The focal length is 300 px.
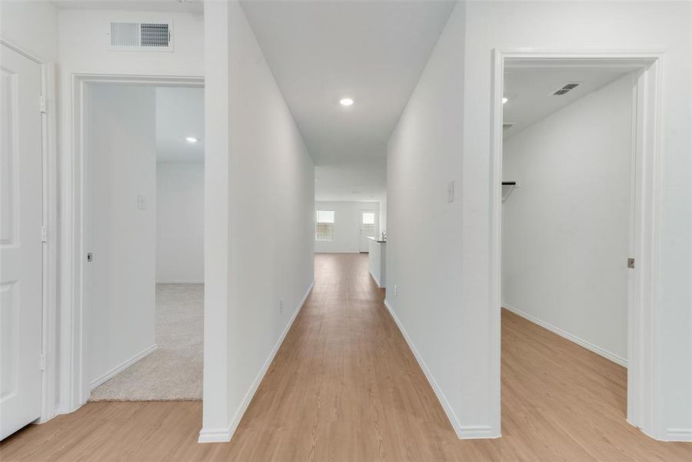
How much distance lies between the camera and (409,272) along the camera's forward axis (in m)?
3.10

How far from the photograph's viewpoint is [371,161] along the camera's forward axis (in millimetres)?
5961

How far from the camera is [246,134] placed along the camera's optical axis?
1935mm

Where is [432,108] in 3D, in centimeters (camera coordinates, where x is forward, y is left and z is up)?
(228, -65, 92)

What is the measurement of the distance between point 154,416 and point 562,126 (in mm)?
4427

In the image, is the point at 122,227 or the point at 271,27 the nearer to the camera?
the point at 271,27

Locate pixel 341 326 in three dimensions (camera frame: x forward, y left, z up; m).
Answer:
(3.63, 0.05, -1.13)

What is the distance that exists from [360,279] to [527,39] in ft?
19.1

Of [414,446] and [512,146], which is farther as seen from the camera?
[512,146]

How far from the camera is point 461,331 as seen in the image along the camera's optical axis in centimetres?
168

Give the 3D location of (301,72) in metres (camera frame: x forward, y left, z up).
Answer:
(2.62, 0.38, 1.36)

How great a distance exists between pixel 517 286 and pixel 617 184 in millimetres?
1780

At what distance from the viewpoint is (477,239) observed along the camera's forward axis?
5.48ft

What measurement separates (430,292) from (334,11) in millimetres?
1998

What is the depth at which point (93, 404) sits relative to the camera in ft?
6.41

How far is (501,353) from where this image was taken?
2832 millimetres

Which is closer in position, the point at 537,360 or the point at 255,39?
the point at 255,39

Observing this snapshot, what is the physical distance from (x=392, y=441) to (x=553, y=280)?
2817 millimetres

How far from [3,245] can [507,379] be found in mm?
3291

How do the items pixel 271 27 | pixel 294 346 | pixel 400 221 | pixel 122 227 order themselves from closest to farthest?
pixel 271 27 → pixel 122 227 → pixel 294 346 → pixel 400 221

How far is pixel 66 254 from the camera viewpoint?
1.87 m

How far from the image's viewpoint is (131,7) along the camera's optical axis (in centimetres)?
189

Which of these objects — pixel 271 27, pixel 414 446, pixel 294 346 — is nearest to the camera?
pixel 414 446
